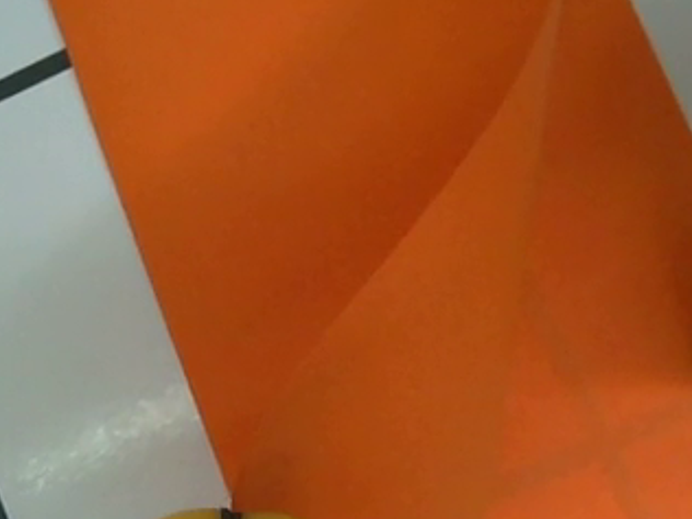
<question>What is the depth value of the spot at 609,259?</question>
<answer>153 millimeters</answer>
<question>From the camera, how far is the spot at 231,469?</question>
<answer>148 millimeters</answer>
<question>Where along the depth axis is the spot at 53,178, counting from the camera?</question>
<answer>151 millimeters</answer>
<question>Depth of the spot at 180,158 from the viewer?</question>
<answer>152 millimeters</answer>
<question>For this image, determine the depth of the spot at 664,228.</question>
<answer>154 millimeters</answer>
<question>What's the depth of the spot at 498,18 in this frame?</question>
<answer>156 millimeters</answer>
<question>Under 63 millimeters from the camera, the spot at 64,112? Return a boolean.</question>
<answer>false</answer>
